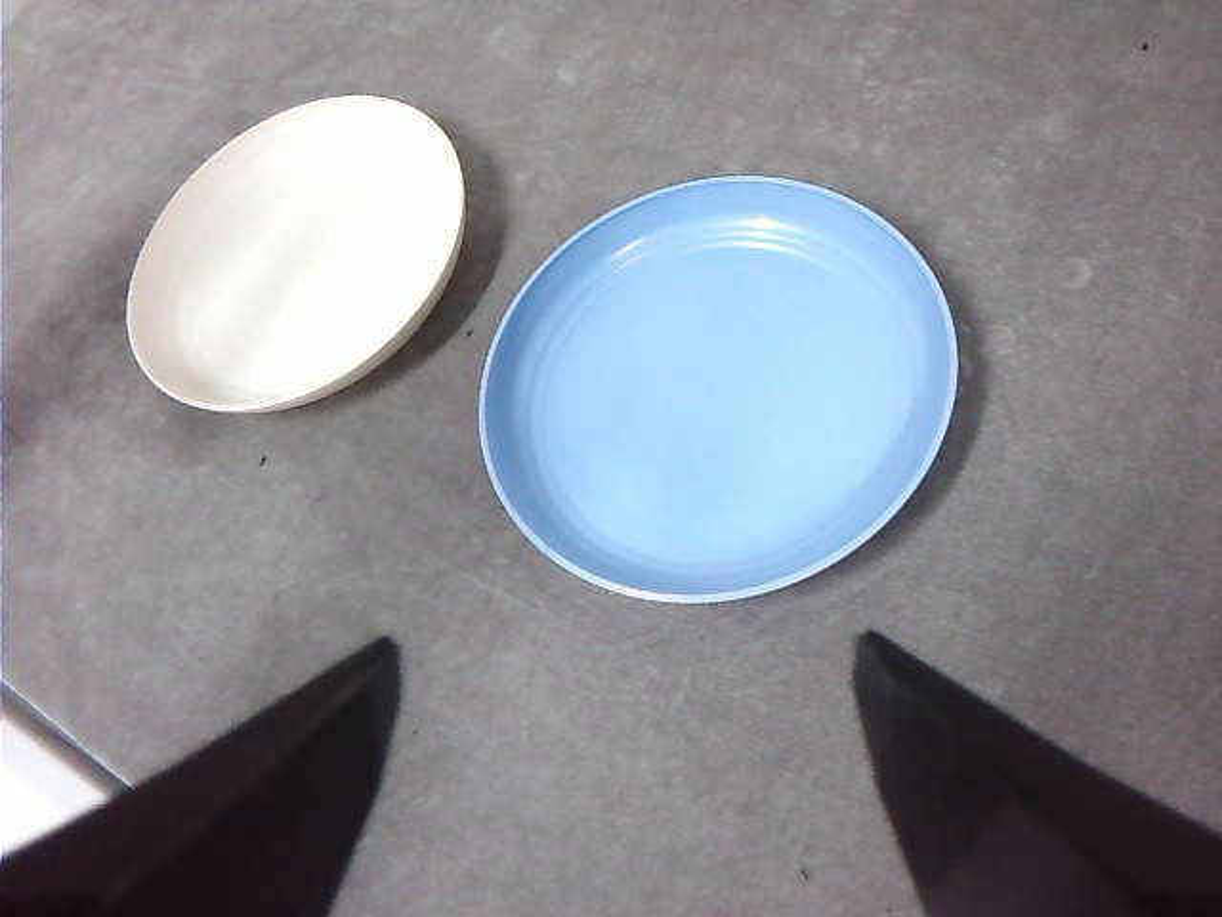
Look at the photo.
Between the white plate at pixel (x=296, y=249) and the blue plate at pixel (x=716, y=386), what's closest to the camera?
the blue plate
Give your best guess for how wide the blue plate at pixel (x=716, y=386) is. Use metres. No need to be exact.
approximately 0.20m
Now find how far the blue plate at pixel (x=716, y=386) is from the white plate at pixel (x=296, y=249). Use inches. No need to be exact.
approximately 10in
